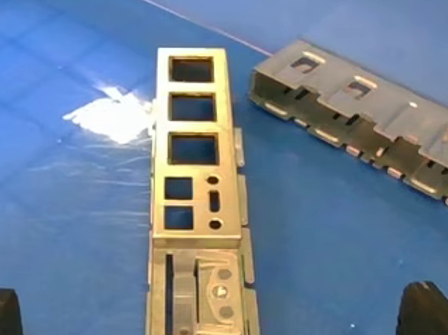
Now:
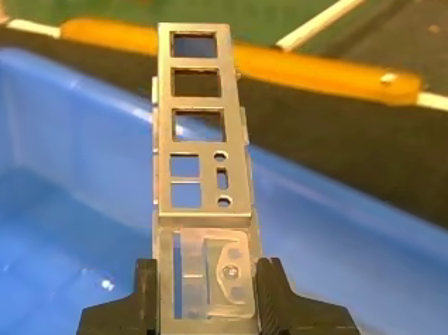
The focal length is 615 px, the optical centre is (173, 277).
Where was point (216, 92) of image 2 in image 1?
moved
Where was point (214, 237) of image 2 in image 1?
moved
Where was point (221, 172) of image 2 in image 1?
moved
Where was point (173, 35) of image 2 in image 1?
moved
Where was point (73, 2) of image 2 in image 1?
out of view
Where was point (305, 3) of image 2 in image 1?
out of view
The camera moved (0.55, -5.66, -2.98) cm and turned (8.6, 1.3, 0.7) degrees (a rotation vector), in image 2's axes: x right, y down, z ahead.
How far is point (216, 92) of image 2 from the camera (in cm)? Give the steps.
Match in image 1: it moved, so can't triangulate
Estimated depth ≈ 21.9 cm
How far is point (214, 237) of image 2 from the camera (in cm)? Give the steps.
Match in image 1: it moved, so can't triangulate
Estimated depth ≈ 17.5 cm
